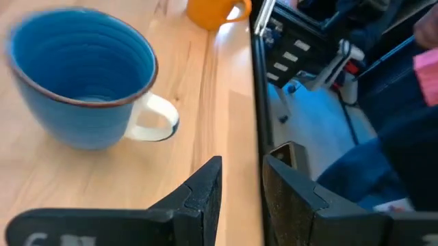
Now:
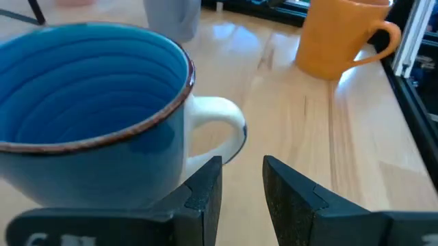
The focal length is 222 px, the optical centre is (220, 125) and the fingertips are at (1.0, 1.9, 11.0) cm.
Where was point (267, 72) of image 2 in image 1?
[163, 16]
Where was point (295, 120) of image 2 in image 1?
[181, 59]
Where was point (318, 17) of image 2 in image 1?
out of view
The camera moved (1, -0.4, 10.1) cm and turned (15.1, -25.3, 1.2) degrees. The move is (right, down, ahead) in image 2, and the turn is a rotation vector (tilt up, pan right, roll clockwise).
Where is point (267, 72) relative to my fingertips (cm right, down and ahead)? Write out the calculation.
Same point in image 1: (163, 16)
Lens distortion: small, but the point shifts too little to triangulate reliably
Estimated depth ~ 30.1 cm
Right of the camera = (x - centre x) * depth / focal length = (267 - 220) * 30.1 / 222 = 6.4 cm
Down from the camera = (y - centre y) * depth / focal length = (72 - 125) * 30.1 / 222 = -7.2 cm
Offset = (right, down, depth) - fingertips = (6.4, -7.2, 30.1) - (1.0, 1.9, 11.0) = (5.4, -9.1, 19.1) cm
Between the fingers? no
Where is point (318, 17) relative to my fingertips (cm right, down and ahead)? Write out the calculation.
Same point in image 1: out of view, so can't triangulate
Estimated depth ~ 26.4 cm
Right of the camera ~ 11.7 cm
Down from the camera ~ -13.0 cm
Offset = (right, down, depth) - fingertips = (11.7, -13.0, 26.4) - (1.0, 1.9, 11.0) = (10.7, -14.9, 15.4) cm
Between the fingers? no
